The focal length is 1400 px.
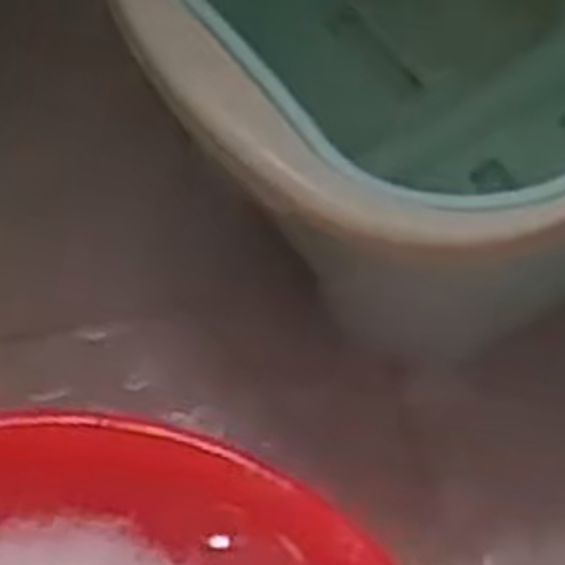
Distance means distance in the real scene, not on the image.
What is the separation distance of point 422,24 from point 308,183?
0.273m

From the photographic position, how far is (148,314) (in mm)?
814

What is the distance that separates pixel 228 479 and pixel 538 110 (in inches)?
13.37

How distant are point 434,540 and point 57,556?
0.213 m

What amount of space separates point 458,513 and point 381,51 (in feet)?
0.958

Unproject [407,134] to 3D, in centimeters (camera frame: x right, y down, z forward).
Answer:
(7.6, -9.0, 85.6)

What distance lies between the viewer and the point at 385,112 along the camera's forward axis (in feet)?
2.828

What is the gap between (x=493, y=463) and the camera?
2.536 ft

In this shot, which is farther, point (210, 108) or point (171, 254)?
point (171, 254)

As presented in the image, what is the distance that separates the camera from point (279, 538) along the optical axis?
632 mm

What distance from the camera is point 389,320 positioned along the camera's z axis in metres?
0.788

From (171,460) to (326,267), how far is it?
0.638 ft

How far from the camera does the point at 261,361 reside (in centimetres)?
80.1

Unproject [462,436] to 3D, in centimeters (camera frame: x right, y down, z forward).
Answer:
(10.0, 8.6, 77.8)

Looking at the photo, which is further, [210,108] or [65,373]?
[65,373]

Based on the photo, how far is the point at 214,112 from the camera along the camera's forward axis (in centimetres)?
63.3

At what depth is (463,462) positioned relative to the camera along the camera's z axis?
773mm

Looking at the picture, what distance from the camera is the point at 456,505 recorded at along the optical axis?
0.763m

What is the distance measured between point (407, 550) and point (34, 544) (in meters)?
0.210

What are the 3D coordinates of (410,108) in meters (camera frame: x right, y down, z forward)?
(0.079, -0.106, 0.859)
